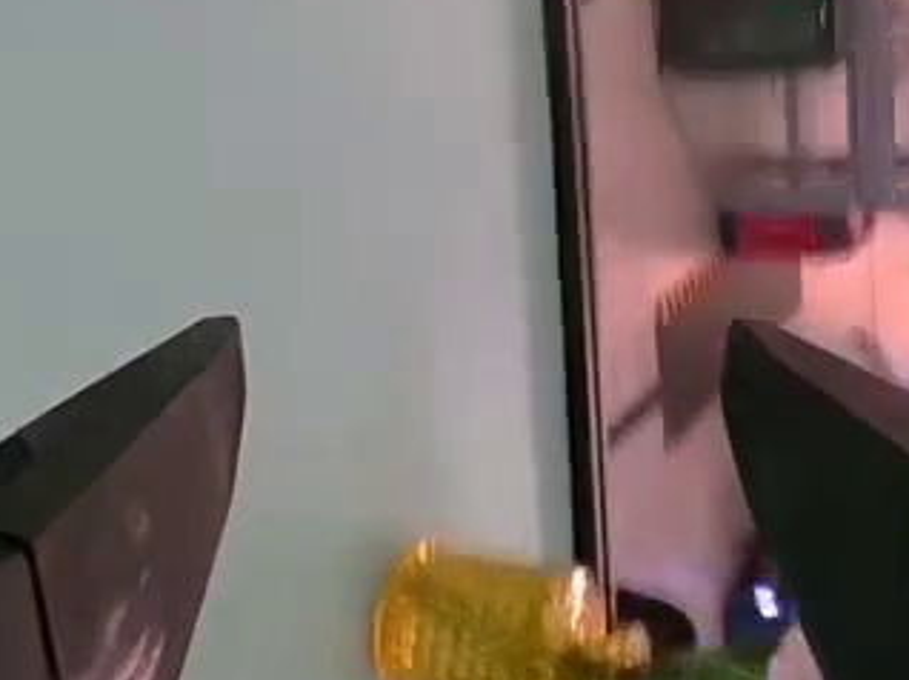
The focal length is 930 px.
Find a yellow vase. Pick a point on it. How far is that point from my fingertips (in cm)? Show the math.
Where the fingertips would meet: pixel (486, 361), depth ≈ 10.9 cm
Yellow vase: pixel (493, 644), depth ≈ 36.2 cm
Ahead = object depth - fingertip depth = 36.2 - 10.9 = 25.3 cm
Right of the fingertips ≈ 2.7 cm
Down from the fingertips ≈ 15.5 cm
Straight-line distance = sqrt(ahead^2 + right^2 + down^2) = sqrt(25.3^2 + 2.7^2 + 15.5^2) = 29.8 cm
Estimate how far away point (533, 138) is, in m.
0.48
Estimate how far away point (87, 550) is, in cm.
6.5
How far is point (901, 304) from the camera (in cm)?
330.8
